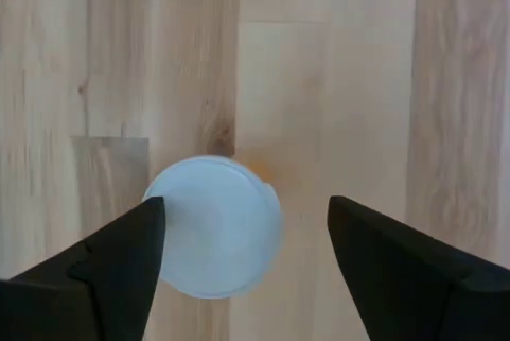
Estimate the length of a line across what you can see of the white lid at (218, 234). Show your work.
Actual size ≈ 4.7 cm
Endpoints: (203, 157), (231, 295)
Size in the image = √((231 − 203)² + (295 − 157)²) = 141 px
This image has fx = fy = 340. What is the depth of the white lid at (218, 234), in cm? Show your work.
Distance = focal length × actual size ÷ size in the image = 340 × 4.7 ÷ 141 = 11.3 cm
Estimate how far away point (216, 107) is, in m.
0.175
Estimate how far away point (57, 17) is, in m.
0.175
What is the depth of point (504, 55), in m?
0.171
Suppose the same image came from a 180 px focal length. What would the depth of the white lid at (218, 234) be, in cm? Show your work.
Distance = focal length × actual size ÷ size in the image = 180 × 4.7 ÷ 141 = 6.0 cm
